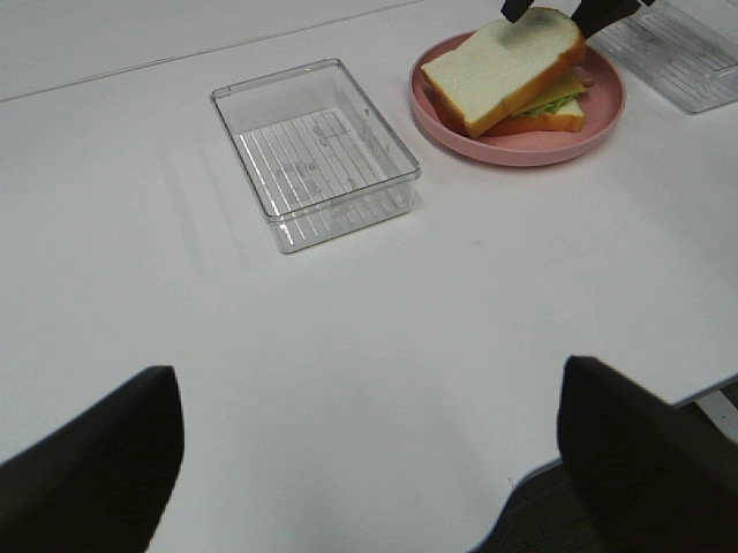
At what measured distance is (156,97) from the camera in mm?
618

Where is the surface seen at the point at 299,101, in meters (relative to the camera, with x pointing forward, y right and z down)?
(0.581, -0.069, -0.152)

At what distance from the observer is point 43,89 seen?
634mm

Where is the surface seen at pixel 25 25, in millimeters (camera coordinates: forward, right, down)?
(727, -432, -286)

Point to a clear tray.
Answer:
[317,151]

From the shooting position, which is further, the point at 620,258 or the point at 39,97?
the point at 39,97

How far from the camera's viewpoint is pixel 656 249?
46.0 centimetres

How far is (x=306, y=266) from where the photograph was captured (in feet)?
1.51

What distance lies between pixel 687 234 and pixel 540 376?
192 millimetres

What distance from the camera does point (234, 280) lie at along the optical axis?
451 mm

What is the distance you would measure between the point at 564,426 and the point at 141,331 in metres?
0.37

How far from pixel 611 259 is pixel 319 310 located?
0.767 ft

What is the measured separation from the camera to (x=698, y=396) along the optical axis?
0.38 meters

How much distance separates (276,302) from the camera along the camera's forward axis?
0.44 meters

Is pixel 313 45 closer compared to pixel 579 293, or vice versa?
pixel 579 293

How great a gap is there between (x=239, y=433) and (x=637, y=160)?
1.379ft

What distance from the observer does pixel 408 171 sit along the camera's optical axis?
1.582ft

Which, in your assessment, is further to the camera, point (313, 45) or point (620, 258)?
point (313, 45)
